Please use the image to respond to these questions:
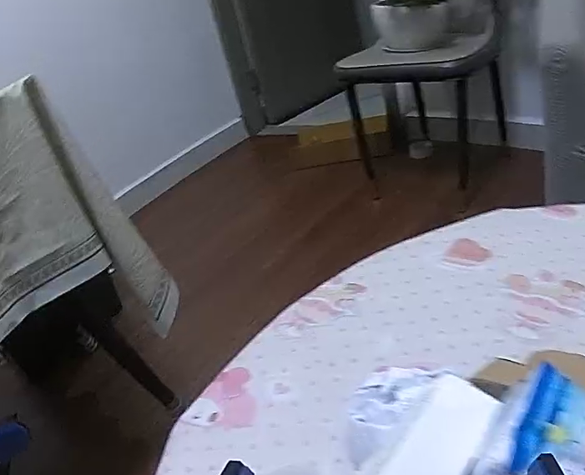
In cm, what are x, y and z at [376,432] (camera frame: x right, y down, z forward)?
(3.3, 7.9, 19.6)

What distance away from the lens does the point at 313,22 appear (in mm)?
2593

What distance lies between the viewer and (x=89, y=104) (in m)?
1.898

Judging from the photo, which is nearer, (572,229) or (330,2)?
(572,229)

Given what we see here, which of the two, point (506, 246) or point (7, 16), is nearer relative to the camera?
point (506, 246)

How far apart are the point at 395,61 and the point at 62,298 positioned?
1001mm

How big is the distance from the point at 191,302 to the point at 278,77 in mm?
1530

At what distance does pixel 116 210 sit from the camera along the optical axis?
68.7cm

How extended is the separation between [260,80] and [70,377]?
5.561 feet

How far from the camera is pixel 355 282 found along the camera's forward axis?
336 millimetres

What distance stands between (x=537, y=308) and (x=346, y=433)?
13.7 cm

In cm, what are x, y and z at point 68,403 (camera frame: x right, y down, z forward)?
(-58.2, 38.7, 116.3)

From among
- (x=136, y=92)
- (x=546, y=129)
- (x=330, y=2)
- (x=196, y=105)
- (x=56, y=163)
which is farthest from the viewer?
(x=330, y=2)

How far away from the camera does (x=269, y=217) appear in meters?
1.662

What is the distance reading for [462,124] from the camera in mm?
1263

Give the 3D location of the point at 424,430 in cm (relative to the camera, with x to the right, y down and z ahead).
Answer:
(4.6, 6.8, 16.8)

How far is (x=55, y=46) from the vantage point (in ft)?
5.670

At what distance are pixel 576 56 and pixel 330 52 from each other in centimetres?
207.9

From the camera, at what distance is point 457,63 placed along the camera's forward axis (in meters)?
1.188

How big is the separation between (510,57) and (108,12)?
1.521 metres

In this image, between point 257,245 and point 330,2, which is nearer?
point 257,245

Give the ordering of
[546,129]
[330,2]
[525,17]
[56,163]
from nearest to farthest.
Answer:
1. [56,163]
2. [546,129]
3. [525,17]
4. [330,2]

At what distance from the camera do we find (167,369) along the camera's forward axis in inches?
45.53
